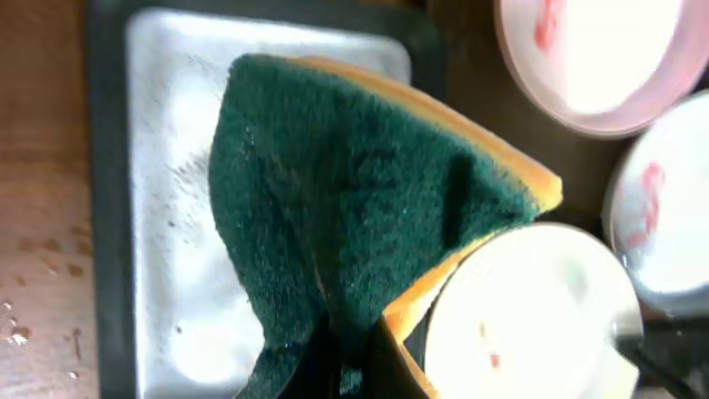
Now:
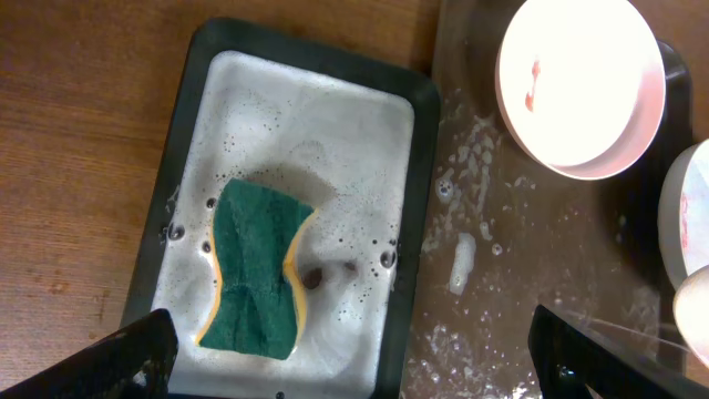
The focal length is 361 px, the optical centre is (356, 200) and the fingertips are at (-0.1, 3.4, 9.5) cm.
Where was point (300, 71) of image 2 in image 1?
[253, 23]
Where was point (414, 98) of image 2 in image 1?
[408, 40]
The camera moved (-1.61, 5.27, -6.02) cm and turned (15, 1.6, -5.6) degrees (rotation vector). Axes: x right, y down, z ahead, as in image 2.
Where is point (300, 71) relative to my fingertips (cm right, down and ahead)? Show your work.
In image 1: (253, 23)
Lens distortion: small
Without the rotation = (253, 23) rotated by (-15, -1.6, 5.6) degrees = (264, 119)
Disparity in y = 119 - 71 = 48 px
Pixels from centre = 119 - 200 = -81 px
Depth = (focal length · move down - pixels from centre · move ahead) / disparity = (361 · 5.27 - (-81) · (-6.02)) / 48 = (1902.47 - 487.62) / 48 = 1414.85 / 48 = 29.5 cm
Right of the camera = (x - centre x) · depth / focal length = (300 - 356) · 29.5 / 361 = -4.6 cm
Down from the camera = (y - centre y) · depth / focal length = (71 - 200) · 29.5 / 361 = -10.5 cm
Offset = (right, down, depth) - fingertips = (-4.6, -10.5, 29.5) - (-0.1, 3.4, 9.5) = (-4.5, -13.9, 20.0) cm
If I closed now, would that point be between the fingertips? no
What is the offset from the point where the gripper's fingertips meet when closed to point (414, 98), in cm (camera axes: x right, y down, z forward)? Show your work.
In image 1: (408, 40)
Lens distortion: small
Without the rotation = (408, 40) rotated by (-15, -1.6, 5.6) degrees = (404, 148)
Disparity in y = 148 - 98 = 50 px
Pixels from centre = 148 - 200 = -52 px
Depth = (focal length · move down - pixels from centre · move ahead) / disparity = (361 · 5.27 - (-52) · (-6.02)) / 50 = (1902.47 - 313.04) / 50 = 1589.43 / 50 = 31.8 cm
Right of the camera = (x - centre x) · depth / focal length = (414 - 356) · 31.8 / 361 = 5.1 cm
Down from the camera = (y - centre y) · depth / focal length = (98 - 200) · 31.8 / 361 = -9.0 cm
Offset = (right, down, depth) - fingertips = (5.1, -9.0, 31.8) - (-0.1, 3.4, 9.5) = (5.2, -12.4, 22.3) cm
If I closed now, would that point be between the fingertips? no
